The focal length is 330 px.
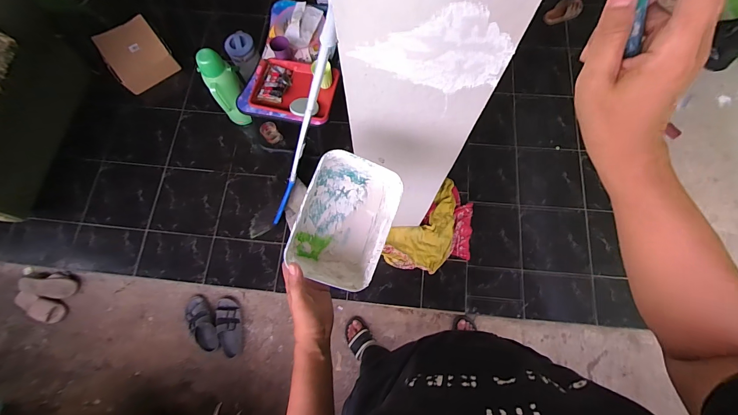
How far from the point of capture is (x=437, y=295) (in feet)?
4.284

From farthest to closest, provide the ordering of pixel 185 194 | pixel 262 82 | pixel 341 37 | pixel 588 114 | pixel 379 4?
pixel 185 194
pixel 262 82
pixel 341 37
pixel 379 4
pixel 588 114

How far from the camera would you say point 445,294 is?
1301mm

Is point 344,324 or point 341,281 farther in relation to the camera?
point 344,324

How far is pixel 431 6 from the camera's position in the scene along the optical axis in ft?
1.212

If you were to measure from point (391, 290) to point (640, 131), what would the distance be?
112.2 cm

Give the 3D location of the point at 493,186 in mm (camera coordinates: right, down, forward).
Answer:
(592, -99, 1562)

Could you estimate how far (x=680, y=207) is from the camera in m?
0.281

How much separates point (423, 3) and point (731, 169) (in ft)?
6.244

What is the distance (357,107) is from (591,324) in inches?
54.63

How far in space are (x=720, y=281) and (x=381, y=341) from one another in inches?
47.42

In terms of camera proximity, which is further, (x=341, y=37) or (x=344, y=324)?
(x=344, y=324)

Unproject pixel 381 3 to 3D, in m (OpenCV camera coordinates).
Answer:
(0.014, -0.233, 0.375)

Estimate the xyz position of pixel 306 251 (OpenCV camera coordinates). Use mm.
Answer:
(-106, 75, 558)

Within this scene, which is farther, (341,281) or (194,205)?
(194,205)

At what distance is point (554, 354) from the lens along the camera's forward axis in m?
1.341

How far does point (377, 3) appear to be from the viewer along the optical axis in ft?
1.230

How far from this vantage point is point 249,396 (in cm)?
138.5

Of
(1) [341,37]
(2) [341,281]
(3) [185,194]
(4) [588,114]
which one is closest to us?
(4) [588,114]

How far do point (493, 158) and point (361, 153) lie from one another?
102.0 centimetres

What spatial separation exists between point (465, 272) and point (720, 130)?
56.57 inches

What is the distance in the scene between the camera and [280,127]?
145.9cm

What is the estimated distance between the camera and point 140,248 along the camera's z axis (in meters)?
1.404
